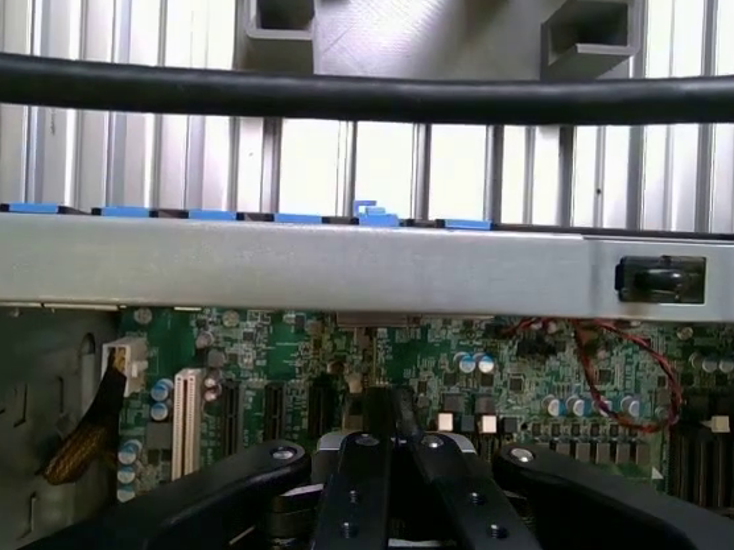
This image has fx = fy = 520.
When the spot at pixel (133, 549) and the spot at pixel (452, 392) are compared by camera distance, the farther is the spot at pixel (452, 392).
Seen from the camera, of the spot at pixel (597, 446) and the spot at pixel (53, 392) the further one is the spot at pixel (597, 446).
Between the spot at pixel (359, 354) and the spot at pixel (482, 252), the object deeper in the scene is the spot at pixel (359, 354).
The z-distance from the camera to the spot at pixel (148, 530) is 7.8 centimeters.
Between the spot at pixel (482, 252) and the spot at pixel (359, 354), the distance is 16.0 centimeters.
